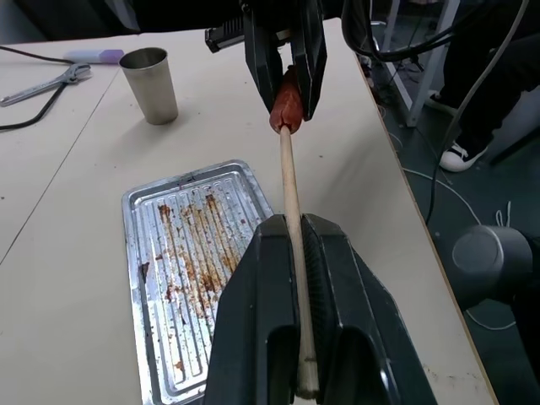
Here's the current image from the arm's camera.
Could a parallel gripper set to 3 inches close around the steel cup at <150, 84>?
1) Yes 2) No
1) Yes

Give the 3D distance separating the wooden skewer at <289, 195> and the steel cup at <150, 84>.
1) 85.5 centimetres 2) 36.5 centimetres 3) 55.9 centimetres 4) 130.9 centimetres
2) 36.5 centimetres

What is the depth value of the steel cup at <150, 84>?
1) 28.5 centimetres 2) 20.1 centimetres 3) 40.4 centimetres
3) 40.4 centimetres

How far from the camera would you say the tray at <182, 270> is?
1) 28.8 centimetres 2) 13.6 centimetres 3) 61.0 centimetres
1) 28.8 centimetres

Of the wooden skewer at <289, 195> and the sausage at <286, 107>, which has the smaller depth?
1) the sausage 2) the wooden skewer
2) the wooden skewer

